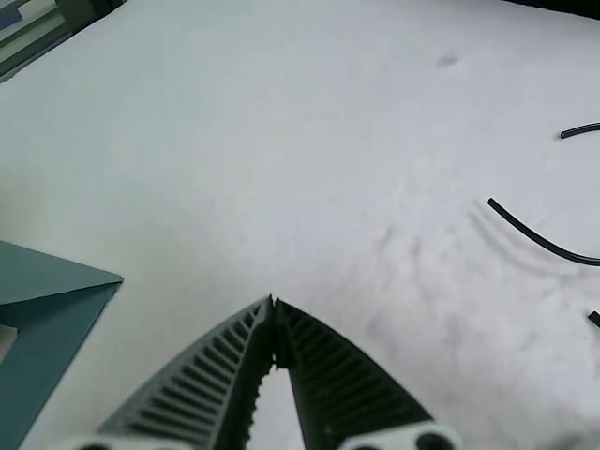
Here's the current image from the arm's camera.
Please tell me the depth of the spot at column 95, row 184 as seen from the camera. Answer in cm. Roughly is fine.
Around 34 centimeters.
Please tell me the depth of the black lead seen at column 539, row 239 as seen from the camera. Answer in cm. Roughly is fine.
Around 25 centimeters.
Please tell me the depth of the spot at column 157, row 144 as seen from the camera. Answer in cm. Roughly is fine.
Around 36 centimeters.
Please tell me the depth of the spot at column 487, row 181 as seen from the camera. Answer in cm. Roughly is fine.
Around 29 centimeters.
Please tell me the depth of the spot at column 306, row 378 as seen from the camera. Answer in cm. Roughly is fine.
Around 10 centimeters.
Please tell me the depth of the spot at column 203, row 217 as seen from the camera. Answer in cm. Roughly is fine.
Around 30 centimeters.
